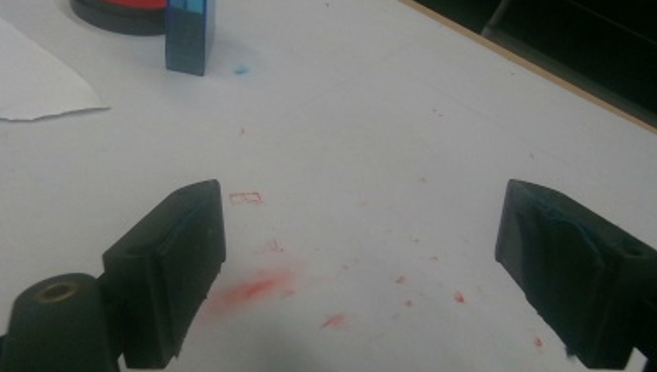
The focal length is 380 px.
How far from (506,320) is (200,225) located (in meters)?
0.139

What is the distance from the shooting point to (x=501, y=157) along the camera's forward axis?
0.835 ft

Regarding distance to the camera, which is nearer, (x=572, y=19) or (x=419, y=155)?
(x=419, y=155)

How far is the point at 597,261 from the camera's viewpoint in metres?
0.068

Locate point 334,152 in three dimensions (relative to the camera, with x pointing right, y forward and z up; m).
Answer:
(0.003, 0.208, 0.019)

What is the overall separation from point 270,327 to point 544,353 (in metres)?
0.115

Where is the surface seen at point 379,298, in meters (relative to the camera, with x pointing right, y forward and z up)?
(0.021, 0.151, -0.045)

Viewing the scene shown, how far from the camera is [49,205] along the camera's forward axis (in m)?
0.139

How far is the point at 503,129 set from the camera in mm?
283

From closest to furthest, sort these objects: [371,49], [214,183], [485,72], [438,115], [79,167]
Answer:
[214,183], [79,167], [438,115], [371,49], [485,72]

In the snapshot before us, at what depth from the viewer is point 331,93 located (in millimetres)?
250

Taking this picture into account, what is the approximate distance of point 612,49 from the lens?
1304 millimetres

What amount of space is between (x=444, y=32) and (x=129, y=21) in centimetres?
30.2

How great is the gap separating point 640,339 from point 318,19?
0.319 m

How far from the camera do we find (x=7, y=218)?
13.2 cm

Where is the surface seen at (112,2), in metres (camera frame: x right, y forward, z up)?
(-0.128, 0.225, 0.109)

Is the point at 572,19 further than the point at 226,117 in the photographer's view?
Yes

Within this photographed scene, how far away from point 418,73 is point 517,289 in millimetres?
193

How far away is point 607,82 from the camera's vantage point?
4.475 feet

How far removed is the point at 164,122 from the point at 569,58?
1619 mm

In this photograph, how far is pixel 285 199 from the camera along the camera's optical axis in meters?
0.174

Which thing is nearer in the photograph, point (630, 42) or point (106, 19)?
point (106, 19)

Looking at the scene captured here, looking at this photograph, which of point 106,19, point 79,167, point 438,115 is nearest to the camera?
point 79,167
